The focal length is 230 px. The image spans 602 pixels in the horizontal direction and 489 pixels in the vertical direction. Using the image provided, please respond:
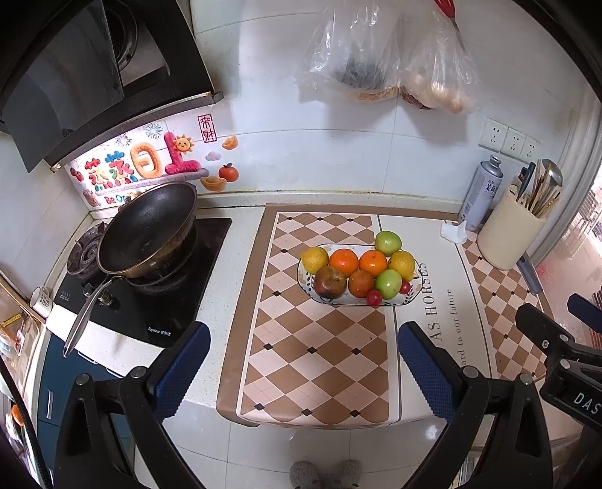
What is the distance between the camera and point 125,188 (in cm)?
64.1

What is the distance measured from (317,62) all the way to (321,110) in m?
0.189

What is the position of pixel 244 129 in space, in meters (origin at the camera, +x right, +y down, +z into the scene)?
(-0.147, -0.315, 0.505)

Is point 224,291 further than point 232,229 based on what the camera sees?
No

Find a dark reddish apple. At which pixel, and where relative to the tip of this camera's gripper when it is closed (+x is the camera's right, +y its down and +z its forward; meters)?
(329,282), offset (0.050, 0.016, 0.295)

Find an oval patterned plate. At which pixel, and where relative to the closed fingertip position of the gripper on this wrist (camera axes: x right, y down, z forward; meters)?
(411, 297), offset (0.223, 0.052, 0.301)

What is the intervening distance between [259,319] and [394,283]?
10.98 inches

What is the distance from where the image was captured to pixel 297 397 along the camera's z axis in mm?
348

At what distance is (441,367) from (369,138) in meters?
0.556

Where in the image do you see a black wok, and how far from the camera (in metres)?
(147, 230), 0.542 metres

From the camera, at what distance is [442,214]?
0.628 m

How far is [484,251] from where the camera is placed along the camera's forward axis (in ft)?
1.652

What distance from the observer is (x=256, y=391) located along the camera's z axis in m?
0.355

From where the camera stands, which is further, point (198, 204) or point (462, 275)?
point (198, 204)

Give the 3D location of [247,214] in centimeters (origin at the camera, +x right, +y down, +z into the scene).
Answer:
(-16.4, -12.2, 66.2)

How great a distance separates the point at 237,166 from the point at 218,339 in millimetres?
452

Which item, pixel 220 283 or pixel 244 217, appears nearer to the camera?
pixel 220 283

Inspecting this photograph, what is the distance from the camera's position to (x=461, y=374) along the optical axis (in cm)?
6.5

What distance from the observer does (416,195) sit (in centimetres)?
61.8

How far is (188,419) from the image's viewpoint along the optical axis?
883mm
